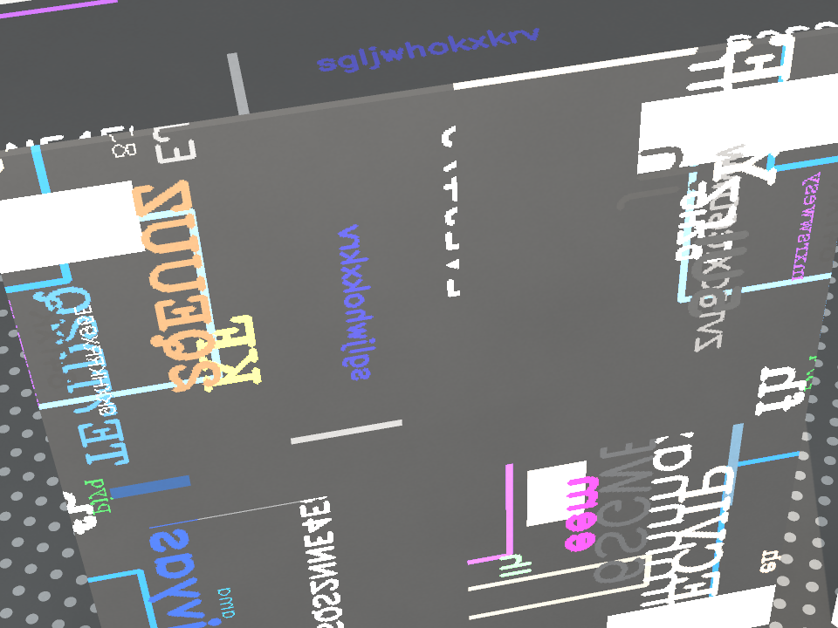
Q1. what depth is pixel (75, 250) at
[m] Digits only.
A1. 0.303

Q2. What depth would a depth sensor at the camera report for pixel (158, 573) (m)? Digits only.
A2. 0.368

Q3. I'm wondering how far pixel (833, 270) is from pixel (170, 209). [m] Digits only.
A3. 0.317

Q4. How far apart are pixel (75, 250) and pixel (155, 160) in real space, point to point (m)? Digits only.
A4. 0.025

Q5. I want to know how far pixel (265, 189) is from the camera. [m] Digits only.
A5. 0.302

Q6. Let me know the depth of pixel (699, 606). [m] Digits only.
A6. 0.418

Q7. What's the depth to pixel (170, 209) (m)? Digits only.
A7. 0.300

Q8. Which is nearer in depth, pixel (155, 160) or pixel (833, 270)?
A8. pixel (155, 160)

